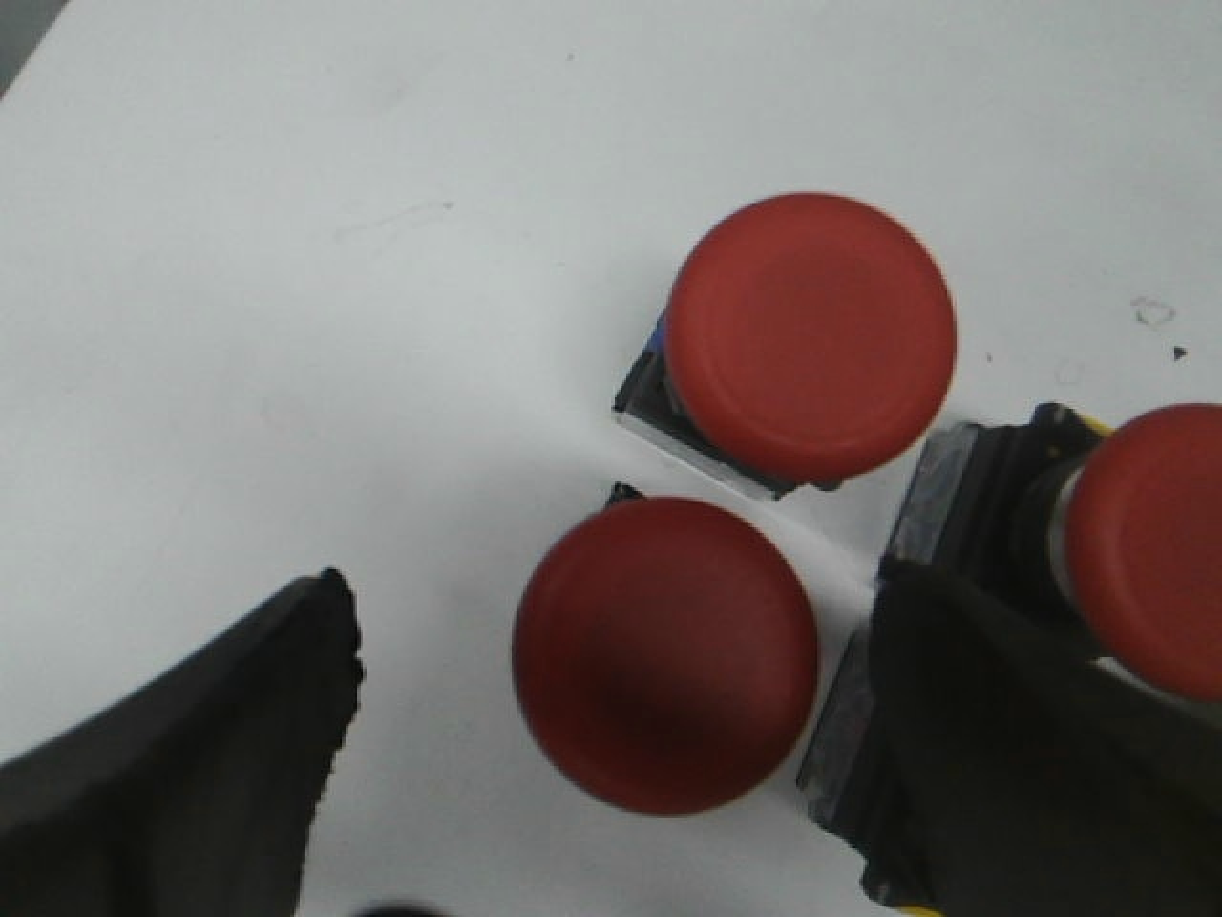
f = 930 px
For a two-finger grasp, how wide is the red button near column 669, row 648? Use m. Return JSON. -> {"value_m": 0.038}
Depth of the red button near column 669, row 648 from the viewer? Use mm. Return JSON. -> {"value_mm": 115}
